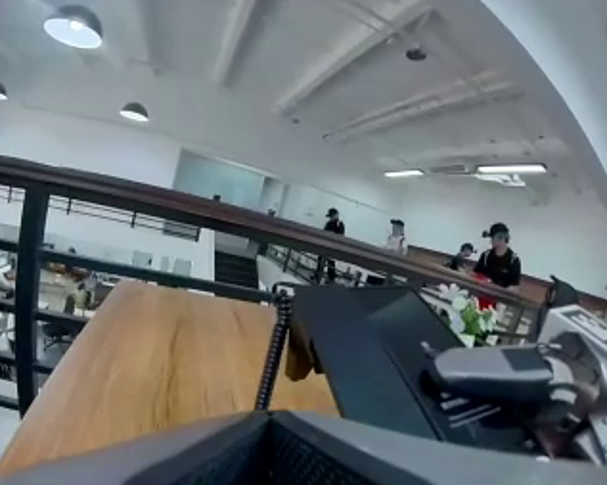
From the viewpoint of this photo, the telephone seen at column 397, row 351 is 0.7 ft away.
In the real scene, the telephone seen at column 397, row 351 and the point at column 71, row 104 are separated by 23.3 ft, point to point.
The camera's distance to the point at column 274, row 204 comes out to 20.2 ft.
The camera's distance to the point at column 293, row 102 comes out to 17.7 ft.
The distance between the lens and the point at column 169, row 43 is 13.4 ft.
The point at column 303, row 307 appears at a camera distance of 0.8 ft.
